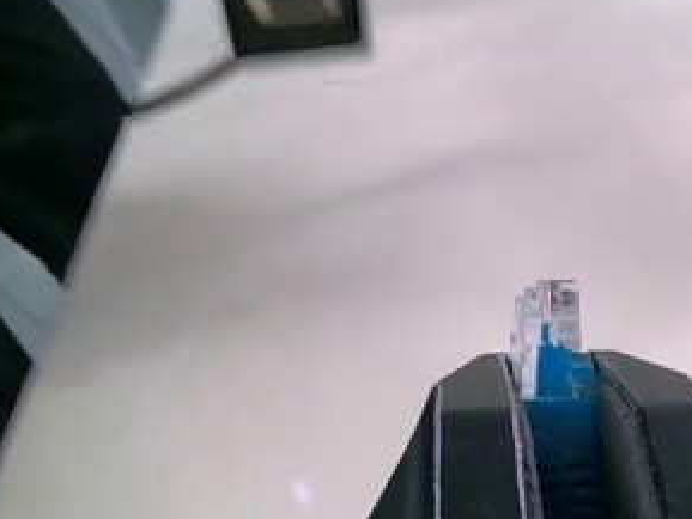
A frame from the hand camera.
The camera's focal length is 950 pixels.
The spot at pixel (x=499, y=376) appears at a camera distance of 8.5 centimeters.
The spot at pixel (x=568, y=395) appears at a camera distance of 8.4 centimeters.
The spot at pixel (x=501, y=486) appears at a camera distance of 6.8 centimeters.
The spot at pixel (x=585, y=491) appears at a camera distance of 7.7 centimeters.
